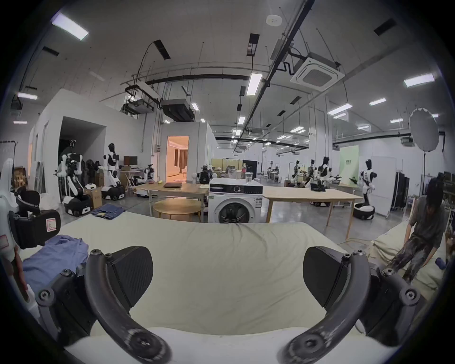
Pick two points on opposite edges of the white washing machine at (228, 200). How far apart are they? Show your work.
True size: about 57.8 cm
Opposite edges: (208, 200), (261, 202)
Size in pixels = sqrt((261 - 208)^2 + (202 - 200)^2) = 53 px
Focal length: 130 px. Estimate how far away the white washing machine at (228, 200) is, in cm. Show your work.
Distance = focal length * true size / size in pixels = 130 * 57.8 / 53 = 141.8 cm
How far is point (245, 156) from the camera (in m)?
7.672
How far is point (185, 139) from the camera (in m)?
6.233
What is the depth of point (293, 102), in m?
6.514
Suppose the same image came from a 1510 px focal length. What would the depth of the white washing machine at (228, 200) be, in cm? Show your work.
Distance = focal length * true size / size in pixels = 1510 * 57.8 / 53 = 1646.8 cm
